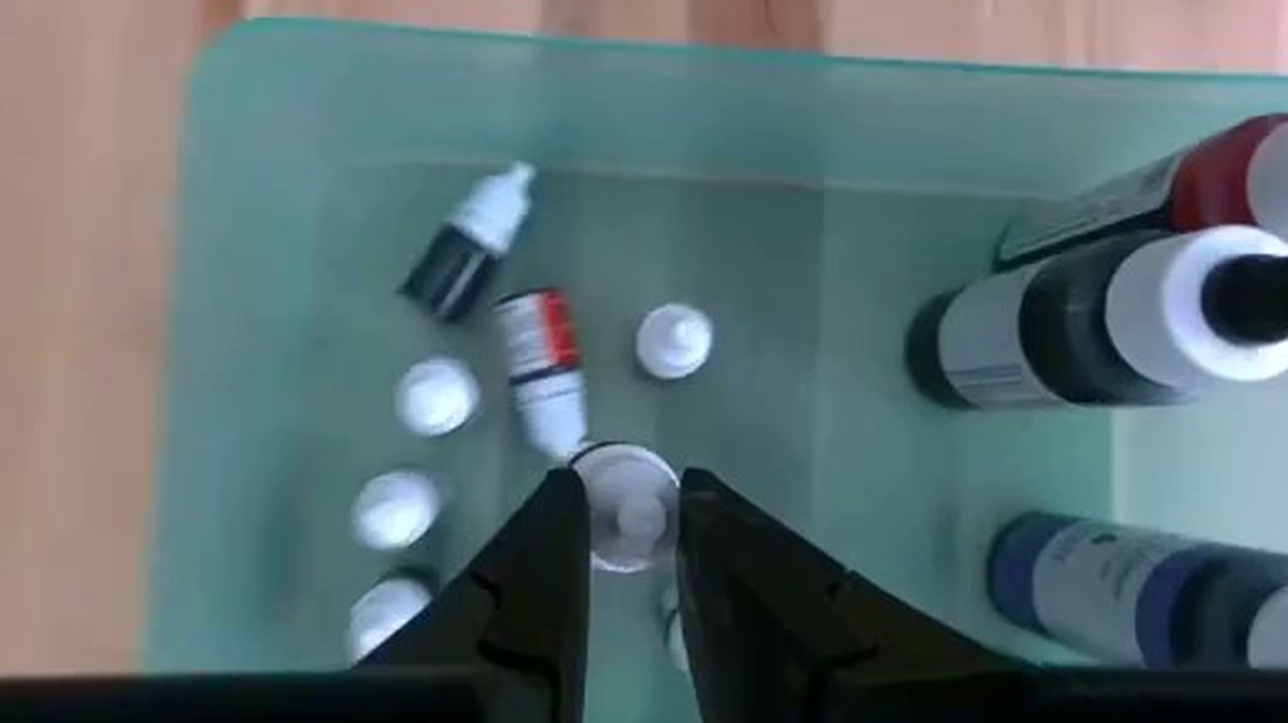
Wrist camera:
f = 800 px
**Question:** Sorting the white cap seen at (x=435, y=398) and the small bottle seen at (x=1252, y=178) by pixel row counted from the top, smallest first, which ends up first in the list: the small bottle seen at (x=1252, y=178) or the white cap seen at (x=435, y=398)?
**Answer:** The small bottle

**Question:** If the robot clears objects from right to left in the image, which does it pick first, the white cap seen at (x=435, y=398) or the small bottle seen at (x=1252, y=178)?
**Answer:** The small bottle

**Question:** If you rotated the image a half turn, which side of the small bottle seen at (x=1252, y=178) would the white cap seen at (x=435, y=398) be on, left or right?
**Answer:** Right

